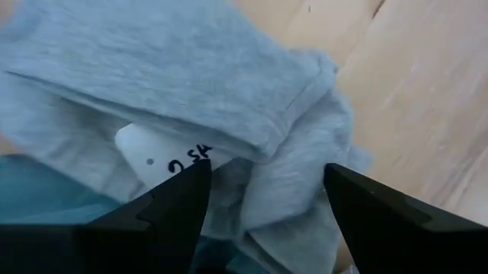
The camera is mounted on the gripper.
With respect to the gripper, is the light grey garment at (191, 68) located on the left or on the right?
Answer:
left
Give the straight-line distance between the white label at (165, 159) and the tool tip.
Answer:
approximately 0.044 m
